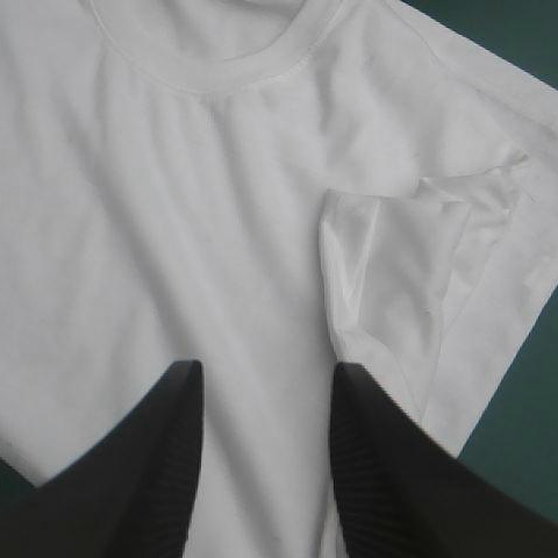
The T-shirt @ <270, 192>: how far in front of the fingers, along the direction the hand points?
~21.1 centimeters
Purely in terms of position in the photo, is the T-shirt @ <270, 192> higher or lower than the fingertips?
higher
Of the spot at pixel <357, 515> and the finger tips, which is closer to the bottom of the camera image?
the spot at pixel <357, 515>
